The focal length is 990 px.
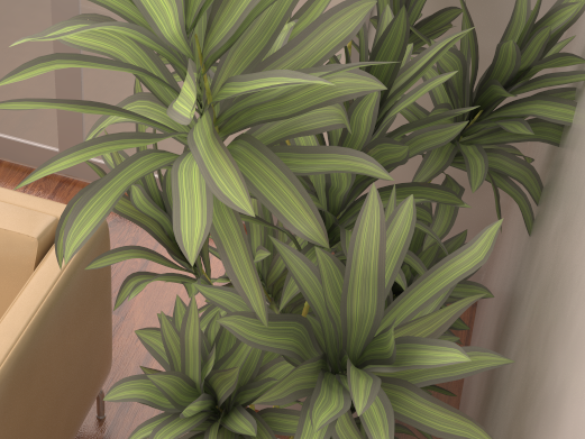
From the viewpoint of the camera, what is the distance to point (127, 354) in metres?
3.26

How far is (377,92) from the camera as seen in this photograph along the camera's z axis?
1.89 metres

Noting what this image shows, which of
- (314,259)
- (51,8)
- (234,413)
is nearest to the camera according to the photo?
(234,413)

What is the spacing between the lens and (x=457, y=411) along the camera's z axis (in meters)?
1.59

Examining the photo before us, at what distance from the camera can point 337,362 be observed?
163 cm

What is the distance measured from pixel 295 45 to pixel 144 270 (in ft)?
6.91

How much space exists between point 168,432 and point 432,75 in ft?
3.78

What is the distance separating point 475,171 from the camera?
2286mm

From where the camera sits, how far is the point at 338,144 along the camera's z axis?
2.07m

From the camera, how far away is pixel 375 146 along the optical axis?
2017 millimetres

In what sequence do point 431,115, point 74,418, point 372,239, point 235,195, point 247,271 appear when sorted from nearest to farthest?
point 235,195, point 372,239, point 247,271, point 431,115, point 74,418

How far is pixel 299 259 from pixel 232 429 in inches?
17.2

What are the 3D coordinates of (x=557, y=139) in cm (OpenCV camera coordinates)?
(66, -20, 244)

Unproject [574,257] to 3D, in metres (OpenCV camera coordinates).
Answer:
(0.51, 0.07, 1.77)

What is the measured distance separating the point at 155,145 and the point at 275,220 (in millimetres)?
1861

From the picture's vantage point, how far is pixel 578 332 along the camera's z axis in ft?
5.04

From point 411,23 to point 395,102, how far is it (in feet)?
2.14

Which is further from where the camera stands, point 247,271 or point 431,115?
point 431,115

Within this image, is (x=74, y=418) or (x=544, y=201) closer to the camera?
(x=544, y=201)

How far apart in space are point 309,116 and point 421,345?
47 cm

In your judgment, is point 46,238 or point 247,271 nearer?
point 247,271

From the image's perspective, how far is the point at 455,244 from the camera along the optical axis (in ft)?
8.79

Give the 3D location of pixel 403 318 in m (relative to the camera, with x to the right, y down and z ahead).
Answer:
(0.19, 0.17, 1.66)
